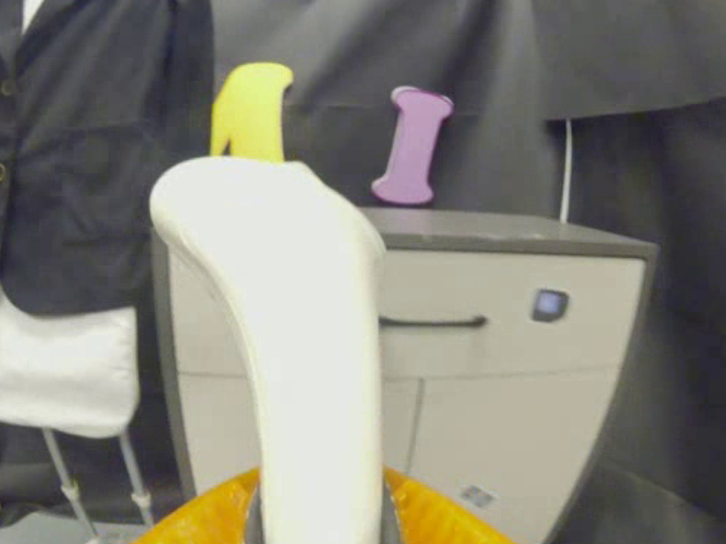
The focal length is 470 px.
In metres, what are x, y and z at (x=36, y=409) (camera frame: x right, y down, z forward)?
(-0.422, 0.204, 0.470)

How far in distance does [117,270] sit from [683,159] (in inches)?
34.88

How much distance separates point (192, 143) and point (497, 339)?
0.443 meters

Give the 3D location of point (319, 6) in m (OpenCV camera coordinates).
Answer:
(-0.088, -0.715, 0.916)

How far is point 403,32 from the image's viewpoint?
0.959 meters

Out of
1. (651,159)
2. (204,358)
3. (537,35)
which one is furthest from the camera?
(537,35)

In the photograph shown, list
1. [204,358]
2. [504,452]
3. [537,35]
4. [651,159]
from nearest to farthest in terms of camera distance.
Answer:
[204,358]
[504,452]
[651,159]
[537,35]

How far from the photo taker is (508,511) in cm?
53.1

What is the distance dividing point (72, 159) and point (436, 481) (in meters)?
0.623

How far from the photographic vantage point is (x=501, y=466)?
1.671 ft

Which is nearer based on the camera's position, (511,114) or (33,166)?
(33,166)

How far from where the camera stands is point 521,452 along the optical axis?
50.7 centimetres

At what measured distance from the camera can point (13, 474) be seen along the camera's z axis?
1006 mm

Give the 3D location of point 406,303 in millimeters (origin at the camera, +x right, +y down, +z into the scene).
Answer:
(41, 34, 441)

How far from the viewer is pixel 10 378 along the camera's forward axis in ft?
1.483

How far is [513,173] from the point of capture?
3.485 ft

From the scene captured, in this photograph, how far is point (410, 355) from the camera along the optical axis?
1.499ft

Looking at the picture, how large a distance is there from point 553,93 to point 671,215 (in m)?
0.453

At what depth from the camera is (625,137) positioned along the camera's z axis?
2.584 ft

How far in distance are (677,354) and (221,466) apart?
2.599 feet

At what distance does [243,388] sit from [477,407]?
0.827 feet

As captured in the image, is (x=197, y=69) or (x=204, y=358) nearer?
(x=204, y=358)

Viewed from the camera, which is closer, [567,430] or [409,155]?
[567,430]
